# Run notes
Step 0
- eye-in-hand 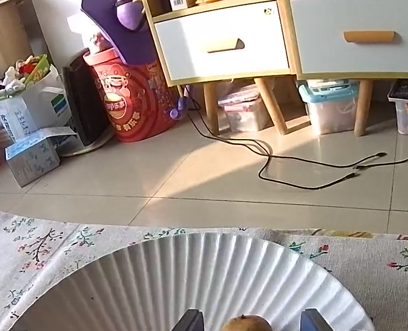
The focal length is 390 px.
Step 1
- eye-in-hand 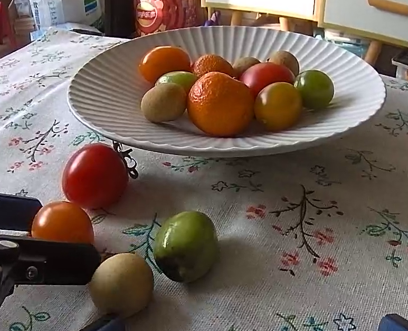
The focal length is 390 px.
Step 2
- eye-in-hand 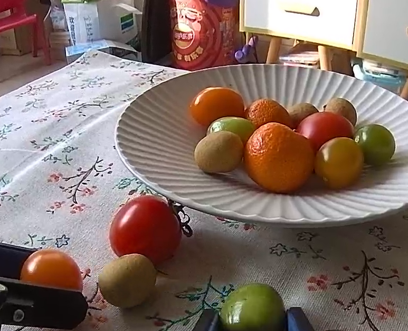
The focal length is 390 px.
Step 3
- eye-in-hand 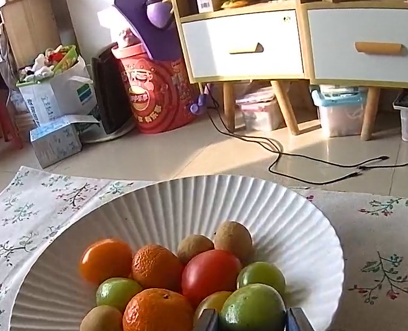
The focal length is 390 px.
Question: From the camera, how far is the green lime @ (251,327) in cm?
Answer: roughly 12.9 cm

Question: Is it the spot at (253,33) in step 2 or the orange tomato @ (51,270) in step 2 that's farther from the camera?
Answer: the spot at (253,33) in step 2

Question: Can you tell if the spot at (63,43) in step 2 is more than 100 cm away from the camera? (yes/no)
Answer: yes

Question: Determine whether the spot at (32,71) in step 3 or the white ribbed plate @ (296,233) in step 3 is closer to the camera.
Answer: the white ribbed plate @ (296,233) in step 3

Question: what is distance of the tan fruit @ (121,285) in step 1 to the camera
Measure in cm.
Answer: roughly 14.1 cm

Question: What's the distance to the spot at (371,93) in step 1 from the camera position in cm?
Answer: roughly 22.8 cm

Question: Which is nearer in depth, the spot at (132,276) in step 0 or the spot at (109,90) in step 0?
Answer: the spot at (132,276) in step 0

